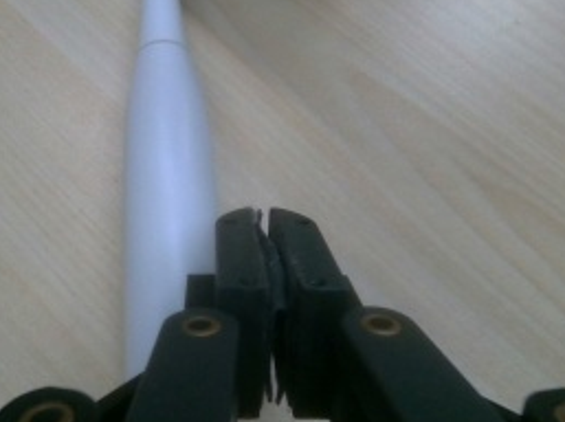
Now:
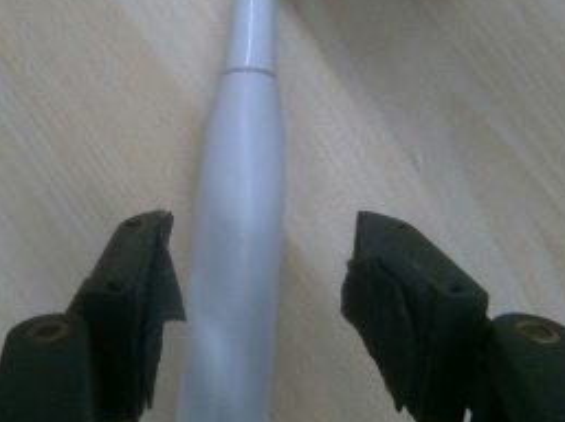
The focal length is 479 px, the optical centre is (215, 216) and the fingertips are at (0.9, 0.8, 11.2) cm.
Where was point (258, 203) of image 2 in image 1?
[183, 159]
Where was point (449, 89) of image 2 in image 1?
[344, 63]
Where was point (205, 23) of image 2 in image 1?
[115, 34]
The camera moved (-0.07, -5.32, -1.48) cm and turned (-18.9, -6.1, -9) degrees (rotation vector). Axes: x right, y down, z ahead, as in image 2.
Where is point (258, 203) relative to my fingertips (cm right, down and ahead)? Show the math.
Same point in image 1: (183, 159)
Lens distortion: small
Corrected for the turn = (183, 159) rotated by (18.9, 6.1, 9) degrees = (257, -14)
Shift in y = -14 - 203 = -217 px
Pixels from centre = -14 - 216 = -230 px
Depth = (focal length * move down - pixels from centre * move ahead) / shift = (479 * (-5.32) - (-230) * (-1.48)) / (-217) = (-2548.28 - 340.4) / (-217) = -2888.68 / (-217) = 13.3 cm
Right of the camera = (x - centre x) * depth / focal length = (258 - 215) * 13.3 / 479 = 1.2 cm
Down from the camera = (y - centre y) * depth / focal length = (203 - 216) * 13.3 / 479 = -0.4 cm
Offset = (right, down, depth) - fingertips = (1.2, -0.4, 13.3) - (0.9, 0.8, 11.2) = (0.3, -1.2, 2.1) cm
Would closing now pinch that exact spot? no
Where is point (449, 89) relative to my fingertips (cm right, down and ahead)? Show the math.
Same point in image 1: (344, 63)
Lens distortion: small
Corrected for the turn = (344, 63) rotated by (18.9, 6.1, 9) degrees = (472, -117)
Shift in y = -117 - 89 = -206 px
Pixels from centre = -117 - 216 = -333 px
Depth = (focal length * move down - pixels from centre * move ahead) / shift = (479 * (-5.32) - (-333) * (-1.48)) / (-206) = (-2548.28 - 492.84) / (-206) = -3041.12 / (-206) = 14.8 cm
Right of the camera = (x - centre x) * depth / focal length = (449 - 215) * 14.8 / 479 = 7.2 cm
Down from the camera = (y - centre y) * depth / focal length = (89 - 216) * 14.8 / 479 = -3.9 cm
Offset = (right, down, depth) - fingertips = (7.2, -3.9, 14.8) - (0.9, 0.8, 11.2) = (6.3, -4.7, 3.6) cm
Would closing now pinch that exact spot? no
